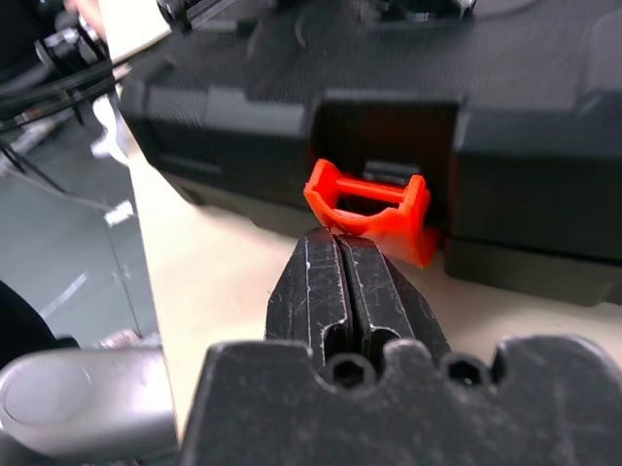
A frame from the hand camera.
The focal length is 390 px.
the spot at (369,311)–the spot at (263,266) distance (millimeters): 92
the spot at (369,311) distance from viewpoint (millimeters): 62
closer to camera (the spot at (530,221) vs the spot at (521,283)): spot at (530,221)
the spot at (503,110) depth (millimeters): 78
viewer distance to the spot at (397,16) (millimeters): 111
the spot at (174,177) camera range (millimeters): 149
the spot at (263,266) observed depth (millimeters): 150
